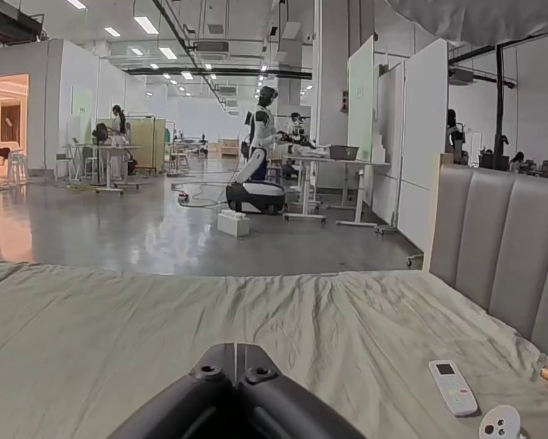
[request] What's the depth of pixel x=373, y=75 in this frame?
[reply] 12.1 feet
[request] What's the camera's distance to pixel x=365, y=209?
[reply] 15.1 feet
[request] Report the point-to-point distance between pixel x=196, y=396 and pixel x=487, y=13.
[reply] 4.2 feet
[request] How far is it from pixel x=365, y=209 over to pixel x=119, y=253?
[reply] 10.4 feet
[request] How far does the camera sit from pixel x=484, y=113?
[reply] 25.6 feet
